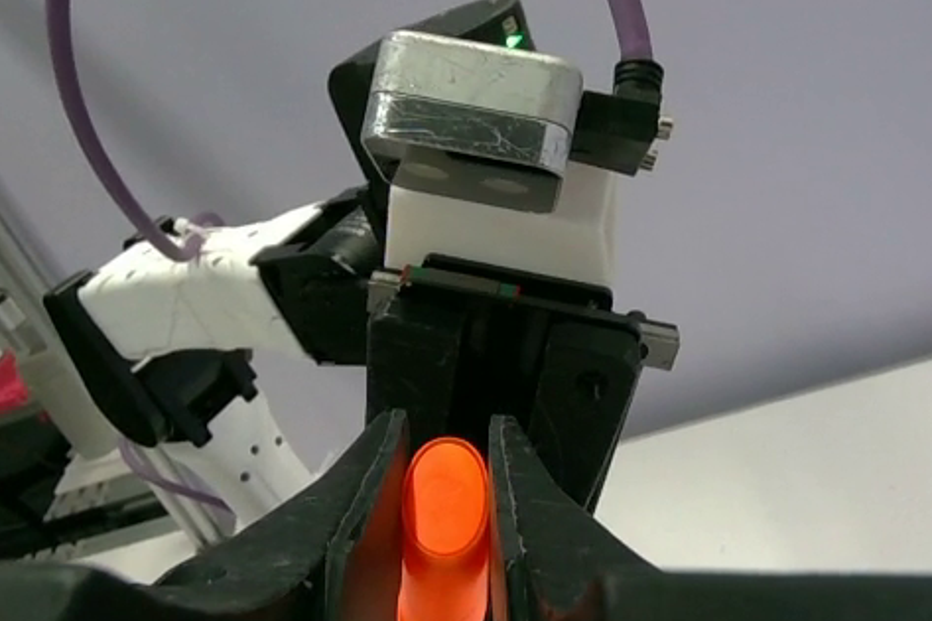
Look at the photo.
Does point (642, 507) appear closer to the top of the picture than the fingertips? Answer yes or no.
No
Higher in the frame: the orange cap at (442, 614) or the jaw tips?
The jaw tips
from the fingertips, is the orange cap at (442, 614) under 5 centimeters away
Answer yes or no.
Yes
